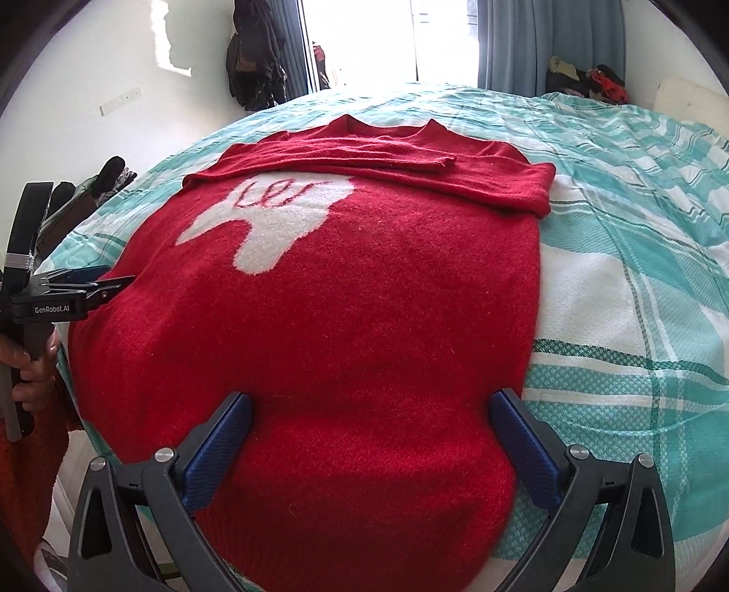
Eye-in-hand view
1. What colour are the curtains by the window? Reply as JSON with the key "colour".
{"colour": "grey-blue"}
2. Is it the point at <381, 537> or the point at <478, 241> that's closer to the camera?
point at <381, 537>
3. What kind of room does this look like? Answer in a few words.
A bedroom
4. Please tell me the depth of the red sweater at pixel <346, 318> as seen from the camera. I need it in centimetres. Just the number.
10.5
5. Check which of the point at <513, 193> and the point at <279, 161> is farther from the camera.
point at <279, 161>
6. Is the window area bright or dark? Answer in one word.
Bright
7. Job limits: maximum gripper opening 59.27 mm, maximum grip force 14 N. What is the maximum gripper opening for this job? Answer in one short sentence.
The maximum gripper opening is 59.27 mm.
